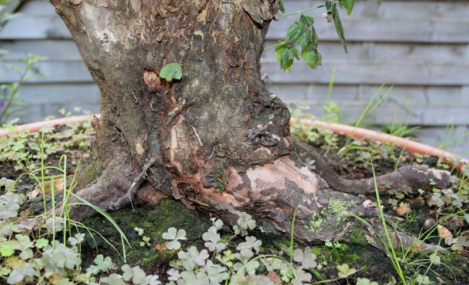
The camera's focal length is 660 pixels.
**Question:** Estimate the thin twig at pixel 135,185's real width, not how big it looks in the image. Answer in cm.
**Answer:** 0.5 centimeters

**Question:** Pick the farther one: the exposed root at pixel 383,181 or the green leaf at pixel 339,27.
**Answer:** Looks like the exposed root.

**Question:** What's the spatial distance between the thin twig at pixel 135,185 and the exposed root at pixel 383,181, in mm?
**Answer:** approx 194 millimeters

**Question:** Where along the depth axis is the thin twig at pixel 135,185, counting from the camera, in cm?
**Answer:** I'd say 44.2 centimeters.

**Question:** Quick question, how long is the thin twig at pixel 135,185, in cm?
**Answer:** I'd guess 4.2 centimeters.

